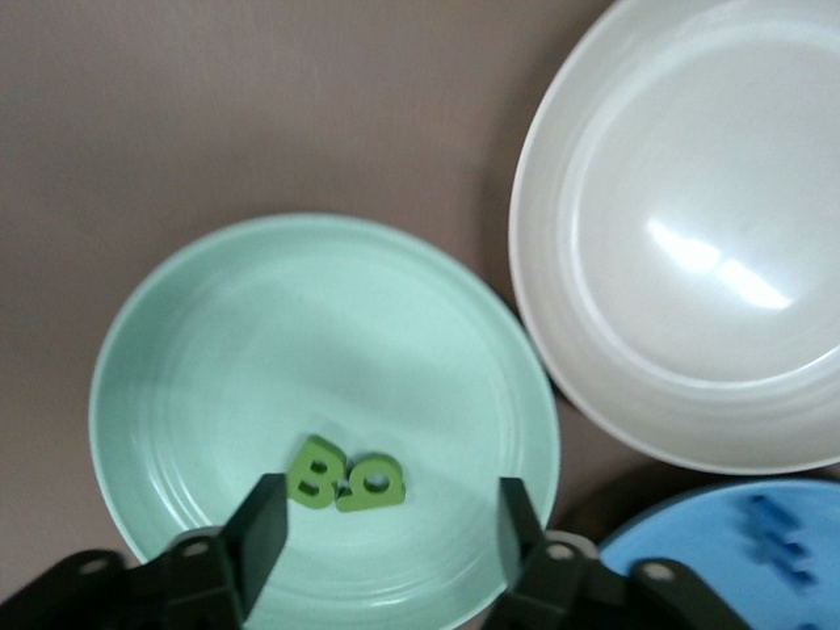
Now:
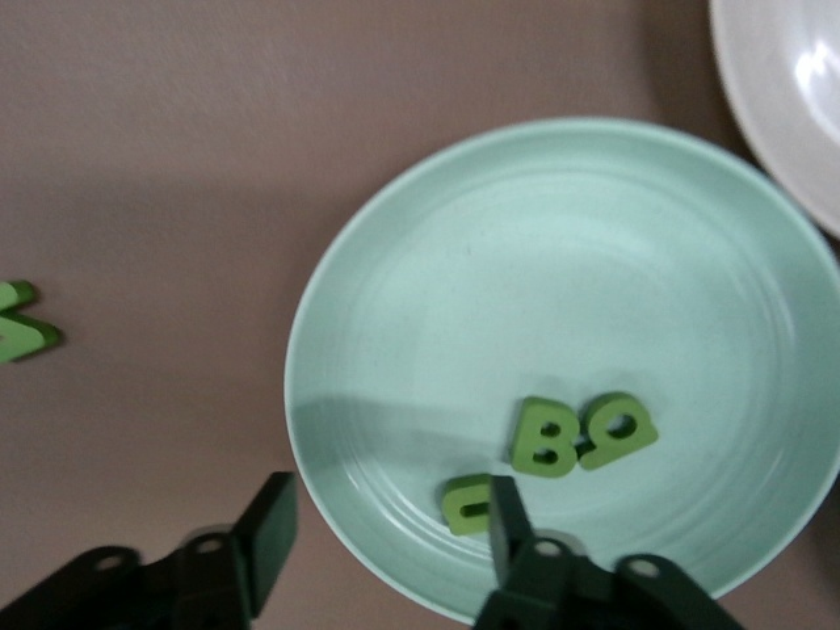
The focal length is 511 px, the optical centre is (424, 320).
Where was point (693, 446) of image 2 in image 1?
[433, 518]
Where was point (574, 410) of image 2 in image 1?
[346, 457]
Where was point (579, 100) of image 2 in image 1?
[422, 215]
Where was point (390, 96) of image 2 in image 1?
[278, 156]
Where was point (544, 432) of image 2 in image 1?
[313, 467]
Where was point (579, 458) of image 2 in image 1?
[337, 498]
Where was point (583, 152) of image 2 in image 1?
[404, 257]
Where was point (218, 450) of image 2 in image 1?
[36, 392]
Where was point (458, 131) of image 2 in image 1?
[323, 204]
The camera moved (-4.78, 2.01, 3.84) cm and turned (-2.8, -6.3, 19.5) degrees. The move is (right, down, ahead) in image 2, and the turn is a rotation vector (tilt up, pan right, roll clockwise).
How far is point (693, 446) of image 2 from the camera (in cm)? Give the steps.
Match in image 1: (433, 518)
Lens distortion: small
Without the rotation = (433, 518) rotated by (2.8, 6.3, -19.5) degrees = (549, 469)
Shift in x = 549 - 693 = -144 px
Pixels from centre = 549 - 424 = 125 px
Depth = (focal length * move right - pixels from centre * move ahead) / shift = (511 * (-4.78) - 125 * 3.84) / (-144) = (-2442.58 - 480) / (-144) = -2922.58 / (-144) = 20.3 cm
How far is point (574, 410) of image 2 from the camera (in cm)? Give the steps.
Match in image 1: (346, 457)
Lens distortion: small
Without the rotation = (346, 457) rotated by (2.8, 6.3, -19.5) degrees = (447, 439)
Shift in x = 447 - 574 = -127 px
Pixels from centre = 447 - 424 = 23 px
Depth = (focal length * move right - pixels from centre * move ahead) / shift = (511 * (-4.78) - 23 * 3.84) / (-127) = (-2442.58 - 88.32) / (-127) = -2530.9 / (-127) = 19.9 cm
